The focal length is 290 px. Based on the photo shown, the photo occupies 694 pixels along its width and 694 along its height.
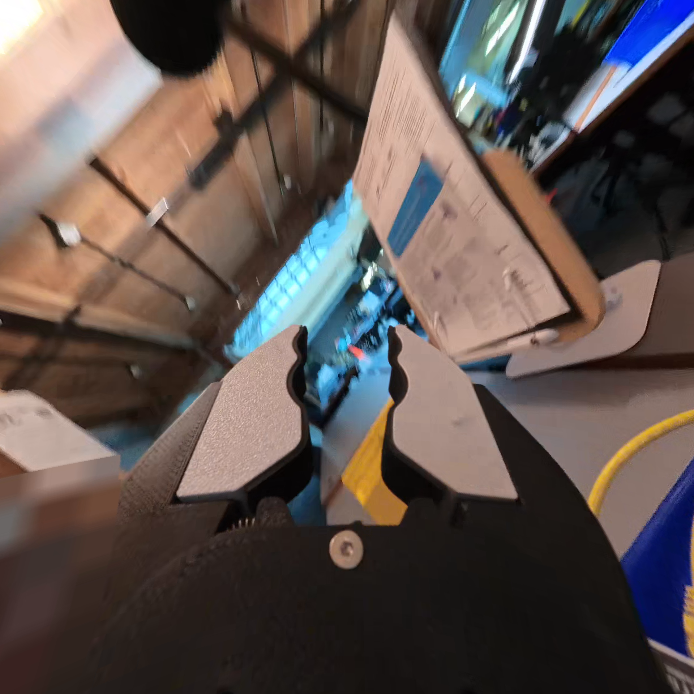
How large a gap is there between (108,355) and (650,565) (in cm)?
487.5

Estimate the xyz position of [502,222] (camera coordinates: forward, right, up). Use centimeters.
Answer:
(33.6, 17.9, 14.3)

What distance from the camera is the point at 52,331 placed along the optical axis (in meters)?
2.659

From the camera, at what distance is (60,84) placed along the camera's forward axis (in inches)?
54.43

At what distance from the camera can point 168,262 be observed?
376.8cm

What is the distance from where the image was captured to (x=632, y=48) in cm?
104.9

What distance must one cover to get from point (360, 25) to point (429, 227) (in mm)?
5315

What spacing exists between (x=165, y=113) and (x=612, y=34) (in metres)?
3.499

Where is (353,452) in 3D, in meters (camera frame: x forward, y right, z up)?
(1.074, 0.025, -0.390)

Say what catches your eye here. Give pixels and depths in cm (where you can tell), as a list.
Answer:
- yellow bin (369, 462): 71.1 cm
- stand (469, 244): 39.3 cm
- blue bin (664, 556): 14.7 cm
- looping yellow ethernet cord (619, 462)

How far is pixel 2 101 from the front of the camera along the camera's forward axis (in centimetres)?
125.7

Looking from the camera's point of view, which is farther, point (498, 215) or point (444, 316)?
point (444, 316)

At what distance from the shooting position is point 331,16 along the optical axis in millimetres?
2984

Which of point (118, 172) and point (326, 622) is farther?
point (118, 172)

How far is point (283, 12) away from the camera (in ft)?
9.782

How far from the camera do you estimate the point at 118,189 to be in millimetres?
2573

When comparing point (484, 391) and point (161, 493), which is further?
point (484, 391)

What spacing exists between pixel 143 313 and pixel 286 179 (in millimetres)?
2939
